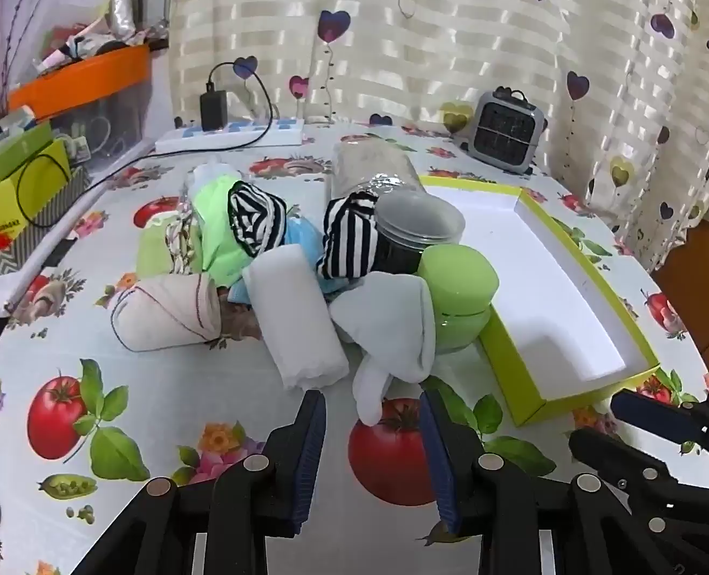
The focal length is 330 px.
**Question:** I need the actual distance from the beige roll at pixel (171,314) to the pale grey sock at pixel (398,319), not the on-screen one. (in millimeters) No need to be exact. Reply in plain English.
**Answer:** The Euclidean distance from the beige roll at pixel (171,314) to the pale grey sock at pixel (398,319) measures 136 millimeters.

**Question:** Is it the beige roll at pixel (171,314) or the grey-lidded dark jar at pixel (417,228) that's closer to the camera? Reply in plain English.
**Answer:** Of the two, the beige roll at pixel (171,314) and the grey-lidded dark jar at pixel (417,228), the one nearest the camera is the beige roll.

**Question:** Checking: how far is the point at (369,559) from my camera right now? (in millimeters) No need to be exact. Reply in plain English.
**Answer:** Along the camera's viewing axis, the point at (369,559) is 123 millimeters out.

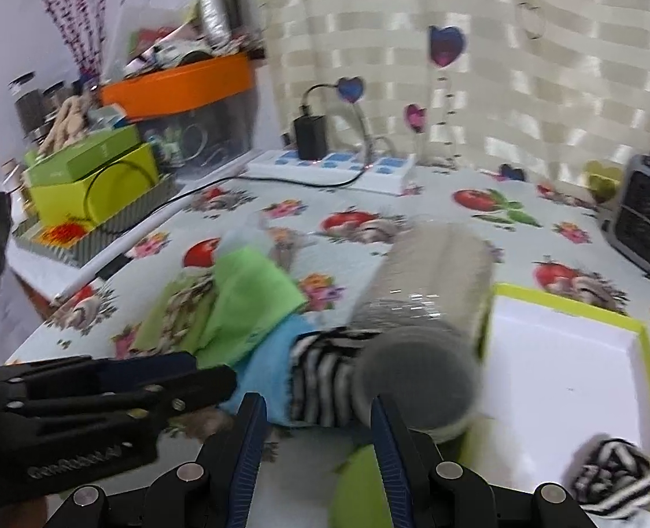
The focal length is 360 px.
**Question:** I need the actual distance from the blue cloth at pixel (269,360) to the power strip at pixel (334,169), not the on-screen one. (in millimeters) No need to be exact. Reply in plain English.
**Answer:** The Euclidean distance from the blue cloth at pixel (269,360) to the power strip at pixel (334,169) measures 339 millimeters.

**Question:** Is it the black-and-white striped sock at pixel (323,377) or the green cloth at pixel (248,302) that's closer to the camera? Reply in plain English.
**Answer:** Of the two, the black-and-white striped sock at pixel (323,377) and the green cloth at pixel (248,302), the one nearest the camera is the black-and-white striped sock.

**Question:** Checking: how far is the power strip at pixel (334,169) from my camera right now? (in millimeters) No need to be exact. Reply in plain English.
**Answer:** Along the camera's viewing axis, the power strip at pixel (334,169) is 501 millimeters out.

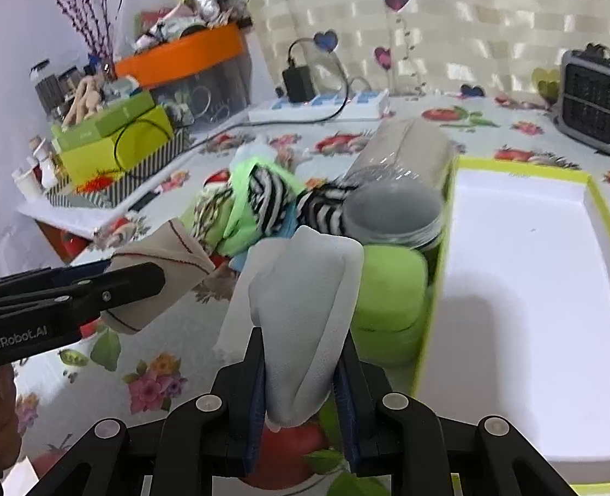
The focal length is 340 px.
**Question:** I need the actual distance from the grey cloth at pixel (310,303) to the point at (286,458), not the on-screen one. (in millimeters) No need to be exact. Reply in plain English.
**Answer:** The Euclidean distance from the grey cloth at pixel (310,303) to the point at (286,458) measures 109 millimeters.

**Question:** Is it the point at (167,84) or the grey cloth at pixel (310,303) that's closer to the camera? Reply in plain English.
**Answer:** Of the two, the point at (167,84) and the grey cloth at pixel (310,303), the one nearest the camera is the grey cloth at pixel (310,303).

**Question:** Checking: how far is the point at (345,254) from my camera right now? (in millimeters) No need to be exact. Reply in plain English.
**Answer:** Along the camera's viewing axis, the point at (345,254) is 120 millimeters out.

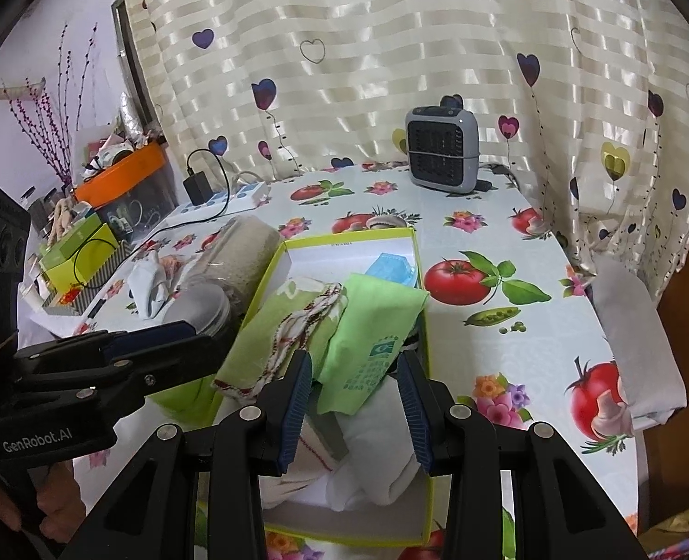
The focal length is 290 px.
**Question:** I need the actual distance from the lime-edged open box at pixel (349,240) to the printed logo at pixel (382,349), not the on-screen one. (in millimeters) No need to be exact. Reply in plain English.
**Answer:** The Euclidean distance from the lime-edged open box at pixel (349,240) to the printed logo at pixel (382,349) measures 167 millimeters.

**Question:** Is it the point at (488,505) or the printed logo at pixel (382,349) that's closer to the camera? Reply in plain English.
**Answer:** Of the two, the point at (488,505) and the printed logo at pixel (382,349), the one nearest the camera is the point at (488,505).

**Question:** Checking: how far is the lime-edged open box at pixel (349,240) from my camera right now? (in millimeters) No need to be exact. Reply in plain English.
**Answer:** Along the camera's viewing axis, the lime-edged open box at pixel (349,240) is 314 millimeters out.

